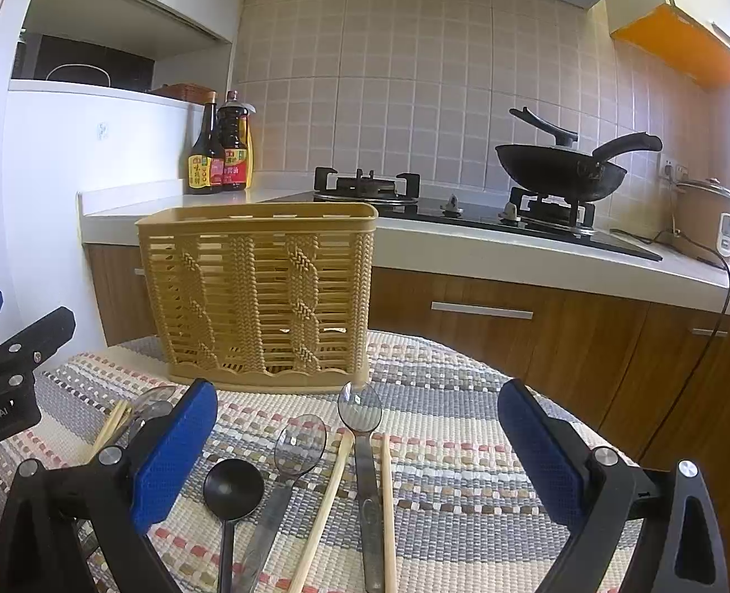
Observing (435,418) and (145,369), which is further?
(145,369)

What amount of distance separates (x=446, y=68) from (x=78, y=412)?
108.3 centimetres

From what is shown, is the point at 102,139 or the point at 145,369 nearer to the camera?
the point at 145,369

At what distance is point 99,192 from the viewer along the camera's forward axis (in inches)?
19.37

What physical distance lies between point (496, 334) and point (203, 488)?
16.03 inches

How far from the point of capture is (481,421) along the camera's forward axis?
0.247 metres

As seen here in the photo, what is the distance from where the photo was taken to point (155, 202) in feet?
1.973

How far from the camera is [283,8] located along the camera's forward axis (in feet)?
2.555

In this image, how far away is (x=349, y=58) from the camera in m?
0.832

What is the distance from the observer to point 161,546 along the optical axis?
12.7cm

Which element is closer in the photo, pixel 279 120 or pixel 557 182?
pixel 557 182

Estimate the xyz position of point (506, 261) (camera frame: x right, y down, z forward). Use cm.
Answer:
(17.7, -4.3, 40.3)

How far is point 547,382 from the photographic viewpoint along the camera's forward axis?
0.476 metres

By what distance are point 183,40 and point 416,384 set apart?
1.142 meters

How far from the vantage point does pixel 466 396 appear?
276mm

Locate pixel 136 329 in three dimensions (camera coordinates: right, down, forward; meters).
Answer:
(-0.431, 0.065, 0.543)

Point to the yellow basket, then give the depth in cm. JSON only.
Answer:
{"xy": [256, 299], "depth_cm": 24.1}

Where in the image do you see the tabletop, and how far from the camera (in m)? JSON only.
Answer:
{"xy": [473, 430], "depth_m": 0.239}

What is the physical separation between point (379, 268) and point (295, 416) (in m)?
0.235
